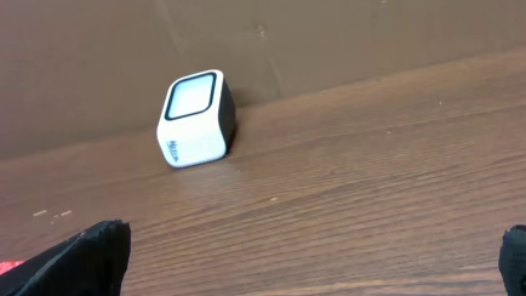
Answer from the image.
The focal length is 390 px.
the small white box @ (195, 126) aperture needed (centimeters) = 11.1
